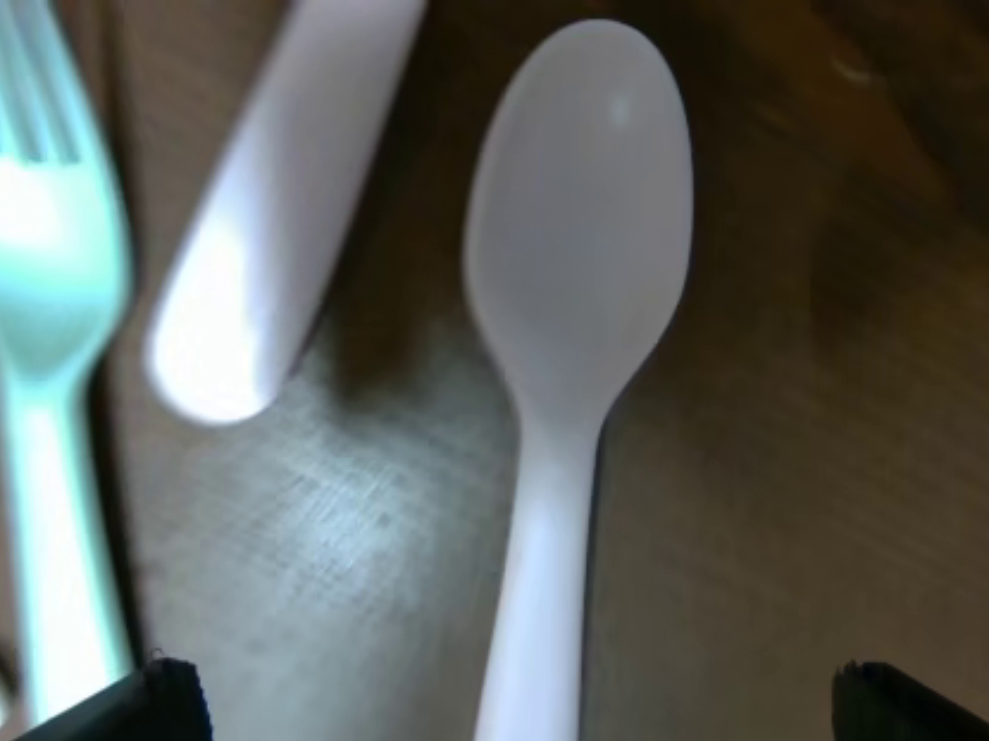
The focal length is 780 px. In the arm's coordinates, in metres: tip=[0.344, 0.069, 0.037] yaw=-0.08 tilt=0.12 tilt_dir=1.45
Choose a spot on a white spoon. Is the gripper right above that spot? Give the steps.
White spoon: pixel (577, 263)
Where the gripper would land: (505, 542)
Offset right in the image: about 0.010 m
Offset up in the image: about 0.048 m
Image right, in the arm's axes = (cos(yaw), sin(yaw)) = (cos(-0.08), sin(-0.08)) = (0.997, -0.080)
Image up, in the arm's axes = (-sin(yaw), cos(yaw)) = (0.080, 0.997)
Move = offset right * image right + offset up * image up = 0.010 * (0.997, -0.080) + 0.048 * (0.080, 0.997) = (0.014, 0.047) m
Target = tip + move = (0.344, 0.069) + (0.014, 0.047) = (0.358, 0.116) m
Length of the move = sqrt(0.014^2 + 0.047^2) = 0.049 m
Lined up (within 0.02 m)? 0.049 >= 0.02, so no
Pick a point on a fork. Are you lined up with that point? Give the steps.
Fork: pixel (36, 237)
Where the gripper would land: (505, 542)
Offset right in the image: about -0.073 m
Offset up in the image: about 0.051 m
Image right, in the arm's axes = (cos(yaw), sin(yaw)) = (cos(-0.08), sin(-0.08)) = (0.997, -0.080)
Image up, in the arm's axes = (-sin(yaw), cos(yaw)) = (0.080, 0.997)
Move = offset right * image right + offset up * image up = -0.073 * (0.997, -0.080) + 0.051 * (0.080, 0.997) = (-0.069, 0.057) m
Target = tip + move = (0.344, 0.069) + (-0.069, 0.057) = (0.275, 0.126) m
Length of the move = sqrt((-0.069)^2 + 0.057^2) = 0.089 m
Lined up (within 0.02 m)? 0.089 >= 0.02, so no
